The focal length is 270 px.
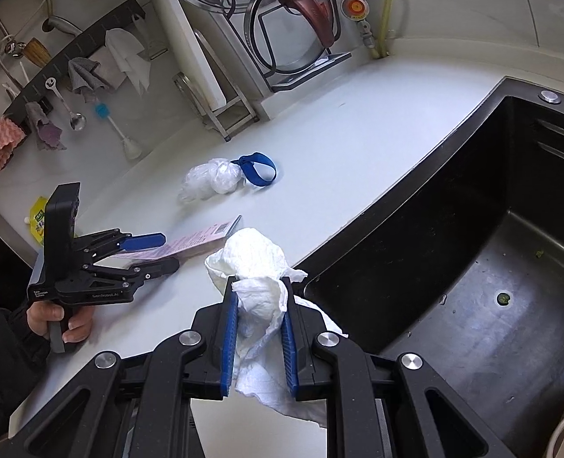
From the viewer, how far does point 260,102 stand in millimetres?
459

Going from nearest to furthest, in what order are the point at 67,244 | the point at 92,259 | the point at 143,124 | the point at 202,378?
the point at 202,378
the point at 67,244
the point at 92,259
the point at 143,124

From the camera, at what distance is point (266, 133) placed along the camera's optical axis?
441 mm

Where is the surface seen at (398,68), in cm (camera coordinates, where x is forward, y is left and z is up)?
(40.6, -22.1, 29.1)

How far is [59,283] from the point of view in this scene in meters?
0.196

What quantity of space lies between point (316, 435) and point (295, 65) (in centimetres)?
50.9

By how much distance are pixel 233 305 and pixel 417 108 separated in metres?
0.328

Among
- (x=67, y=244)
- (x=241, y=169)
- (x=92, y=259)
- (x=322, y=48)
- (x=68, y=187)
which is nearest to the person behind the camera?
(x=67, y=244)

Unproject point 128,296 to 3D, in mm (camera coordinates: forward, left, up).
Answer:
(228, 147, -66)

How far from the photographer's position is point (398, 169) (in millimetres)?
236

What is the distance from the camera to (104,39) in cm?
41.7

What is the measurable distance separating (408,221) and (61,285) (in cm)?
32.7

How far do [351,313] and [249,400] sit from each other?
0.401 ft

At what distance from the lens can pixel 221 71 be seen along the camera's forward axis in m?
0.438

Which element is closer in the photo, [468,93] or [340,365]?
[340,365]

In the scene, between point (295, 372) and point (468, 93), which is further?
point (468, 93)

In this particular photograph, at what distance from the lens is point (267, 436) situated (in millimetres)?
127

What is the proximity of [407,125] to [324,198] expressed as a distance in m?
0.140

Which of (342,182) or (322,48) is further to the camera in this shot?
(322,48)

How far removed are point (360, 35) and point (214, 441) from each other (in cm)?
65.6

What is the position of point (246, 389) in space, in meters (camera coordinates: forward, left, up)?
(0.091, 0.012, -0.062)

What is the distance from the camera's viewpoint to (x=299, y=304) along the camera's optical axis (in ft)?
0.340

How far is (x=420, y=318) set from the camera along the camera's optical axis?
31.1 centimetres
